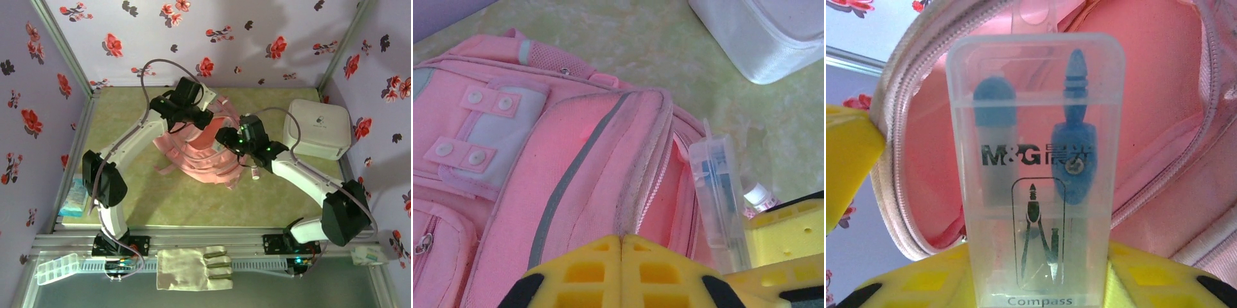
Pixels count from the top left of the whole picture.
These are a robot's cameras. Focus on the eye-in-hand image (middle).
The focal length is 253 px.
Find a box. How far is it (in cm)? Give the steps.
Location: (718, 192)
Edges: (698, 200), (742, 191)
Span in pixels = sqrt((742 - 698)**2 + (200 - 191)**2) = 45 px
True span ~ 2.5 cm
Distance from the camera = focal length * true span / span in pixels = 253 * 2.5 / 45 = 14.1 cm
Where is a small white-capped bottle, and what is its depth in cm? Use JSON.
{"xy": [755, 195], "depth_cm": 32.0}
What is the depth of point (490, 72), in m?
0.27
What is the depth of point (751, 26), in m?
0.34
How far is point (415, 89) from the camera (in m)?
0.25
